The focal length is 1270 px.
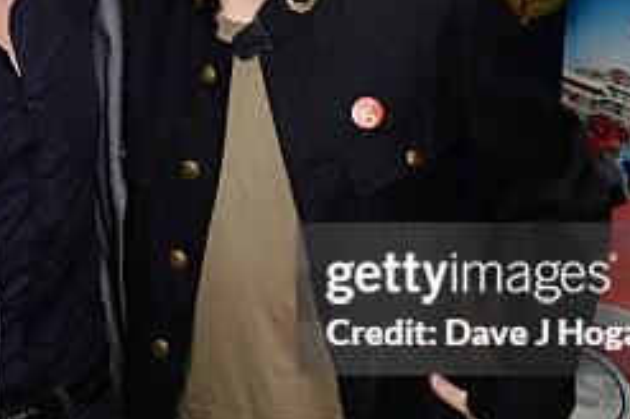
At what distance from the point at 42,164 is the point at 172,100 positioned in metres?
0.17

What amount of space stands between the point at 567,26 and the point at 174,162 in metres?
2.06

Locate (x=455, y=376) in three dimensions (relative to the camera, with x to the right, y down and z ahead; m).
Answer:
(0.16, 0.20, 1.54)

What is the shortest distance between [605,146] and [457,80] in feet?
6.24

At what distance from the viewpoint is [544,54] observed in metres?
3.46

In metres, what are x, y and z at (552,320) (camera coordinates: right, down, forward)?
(0.27, 0.13, 1.52)

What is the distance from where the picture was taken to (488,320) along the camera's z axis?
1545 mm

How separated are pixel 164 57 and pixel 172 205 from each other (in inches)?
7.1

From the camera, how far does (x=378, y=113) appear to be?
141 cm

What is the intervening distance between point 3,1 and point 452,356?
668 mm

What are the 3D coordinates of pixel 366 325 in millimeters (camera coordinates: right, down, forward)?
(54, 127, 1426)

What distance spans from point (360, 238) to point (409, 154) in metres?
0.11

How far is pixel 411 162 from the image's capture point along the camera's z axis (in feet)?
4.65

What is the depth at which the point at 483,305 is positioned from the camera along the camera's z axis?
1.55 m

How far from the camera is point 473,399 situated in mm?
1497

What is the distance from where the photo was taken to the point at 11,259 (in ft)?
4.55

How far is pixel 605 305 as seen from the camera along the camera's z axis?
2.32m

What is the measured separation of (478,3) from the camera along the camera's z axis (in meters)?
1.41
